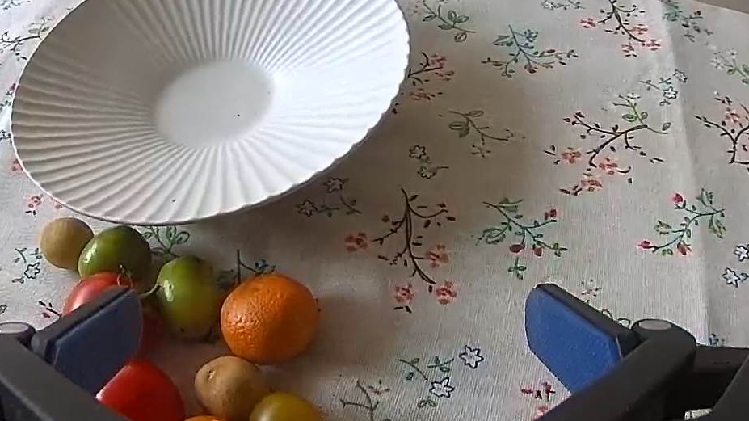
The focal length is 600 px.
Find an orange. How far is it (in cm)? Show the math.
Pixel: (270, 319)
Opposite edges: (225, 299), (313, 338)
Apparent size = sqrt((313 - 225)^2 + (338 - 299)^2) = 96 px
Actual size: about 3.7 cm
Depth = focal length * actual size / apparent size = 600 * 3.7 / 96 = 23.1 cm
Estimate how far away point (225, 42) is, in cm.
35.4
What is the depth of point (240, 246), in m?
0.270
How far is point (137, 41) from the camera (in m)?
0.347
